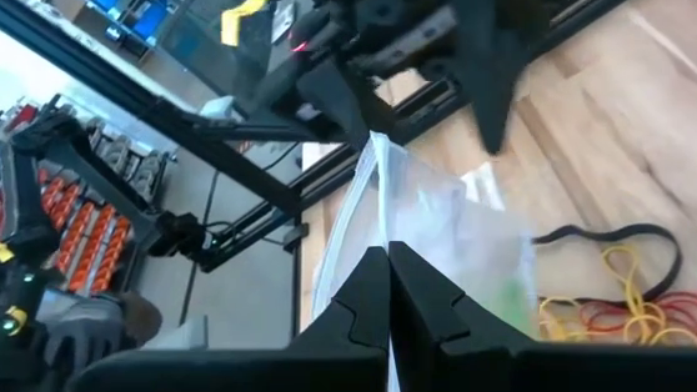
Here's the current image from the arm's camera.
Guess how far the surface at (x=650, y=307) is from the lens. Give it in meters.
Roughly 0.31 m.
does the surface at (x=685, y=210) exceed 0.82 m in distance from the camera
No.
Now find how far the surface at (x=685, y=210) is from the surface at (x=197, y=276). Give it in meters.
Roughly 2.94 m.
distance from camera to the surface at (x=220, y=290), in meters?
Roughly 2.55 m.
